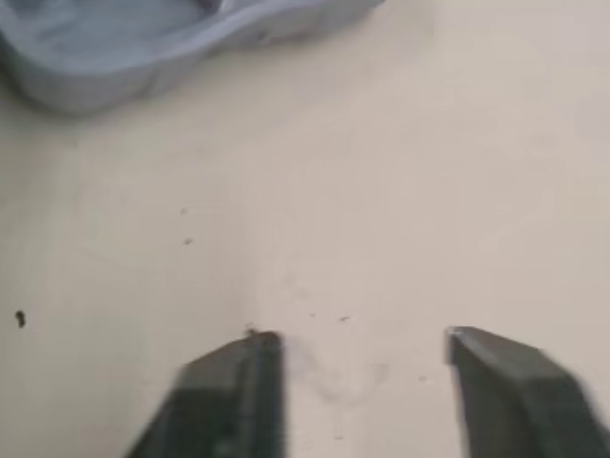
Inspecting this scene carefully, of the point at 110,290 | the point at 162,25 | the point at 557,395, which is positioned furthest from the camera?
the point at 162,25

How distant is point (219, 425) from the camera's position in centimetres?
7.0

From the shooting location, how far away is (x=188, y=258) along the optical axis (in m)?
0.161

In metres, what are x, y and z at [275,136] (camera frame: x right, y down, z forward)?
(-0.007, -0.023, 0.186)

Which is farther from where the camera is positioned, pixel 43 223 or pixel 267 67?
pixel 267 67

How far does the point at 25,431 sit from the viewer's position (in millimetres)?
133

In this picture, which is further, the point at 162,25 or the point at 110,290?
the point at 162,25

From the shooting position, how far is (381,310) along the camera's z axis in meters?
0.168

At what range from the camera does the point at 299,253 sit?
170 mm

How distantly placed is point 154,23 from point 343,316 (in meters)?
0.084

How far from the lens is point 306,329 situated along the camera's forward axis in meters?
0.160

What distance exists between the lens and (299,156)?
0.605 feet

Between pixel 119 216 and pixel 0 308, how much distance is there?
0.032 meters

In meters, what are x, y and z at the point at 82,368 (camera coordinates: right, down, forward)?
(-0.043, 0.027, 0.142)

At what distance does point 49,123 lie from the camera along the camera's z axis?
6.60 inches

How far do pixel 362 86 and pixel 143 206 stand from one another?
0.241ft

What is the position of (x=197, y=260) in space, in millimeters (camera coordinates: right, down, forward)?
(-24, 7, 162)

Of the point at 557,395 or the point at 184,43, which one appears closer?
the point at 557,395

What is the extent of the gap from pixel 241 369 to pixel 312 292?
0.283ft

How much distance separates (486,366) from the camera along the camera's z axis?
0.273ft

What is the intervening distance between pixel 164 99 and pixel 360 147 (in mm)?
51

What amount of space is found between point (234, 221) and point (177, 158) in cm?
2.0

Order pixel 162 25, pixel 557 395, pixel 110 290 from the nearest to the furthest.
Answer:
pixel 557 395, pixel 110 290, pixel 162 25
